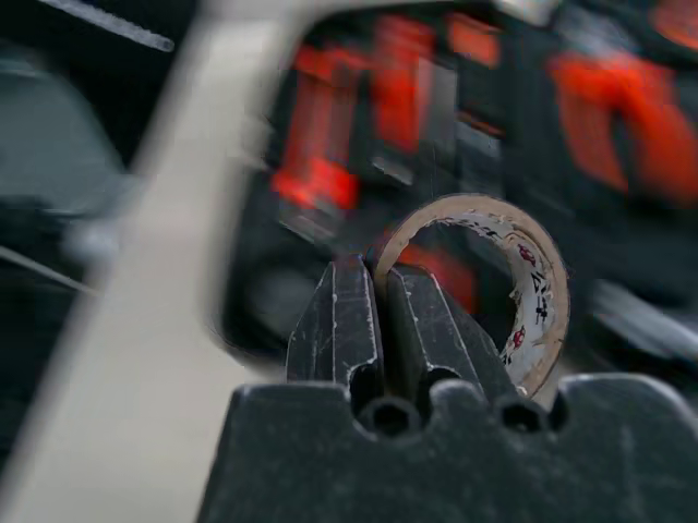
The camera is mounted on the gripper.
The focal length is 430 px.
- the small tape roll @ 534,294 distance from viewpoint: 5 inches
- sensor-to-spot at pixel 524,159 distance: 8 inches
- the spot at pixel 309,64 vs the spot at pixel 266,207 farther: the spot at pixel 309,64
- real distance the spot at pixel 266,207 to the small tape roll @ 534,294: 5 inches
- depth order the spot at pixel 281,123 vs the spot at pixel 640,193 - farther: the spot at pixel 281,123
- measured depth of the spot at pixel 505,56: 9 inches
- the spot at pixel 321,493 distance from lens: 2 inches
